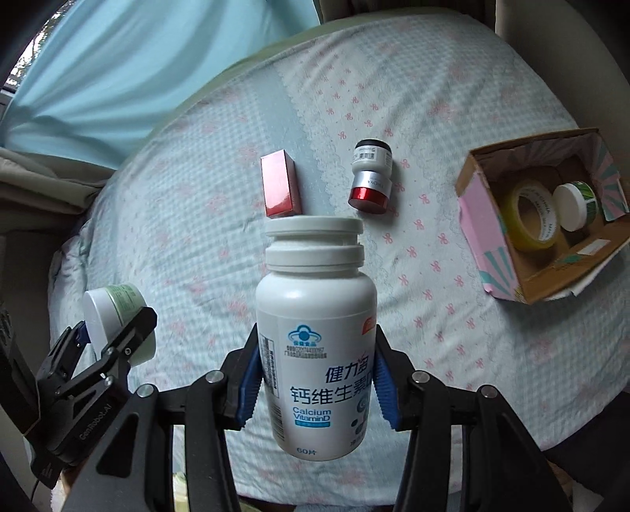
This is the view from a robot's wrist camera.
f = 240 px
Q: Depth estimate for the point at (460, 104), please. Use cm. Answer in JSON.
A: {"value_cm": 28.0}
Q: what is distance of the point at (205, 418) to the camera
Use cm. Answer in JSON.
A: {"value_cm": 5.5}
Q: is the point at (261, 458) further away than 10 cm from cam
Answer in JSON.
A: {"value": true}
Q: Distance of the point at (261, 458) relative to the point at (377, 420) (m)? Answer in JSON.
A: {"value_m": 0.234}
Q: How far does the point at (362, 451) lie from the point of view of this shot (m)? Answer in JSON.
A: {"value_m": 0.290}
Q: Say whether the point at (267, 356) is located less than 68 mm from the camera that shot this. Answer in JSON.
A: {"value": false}
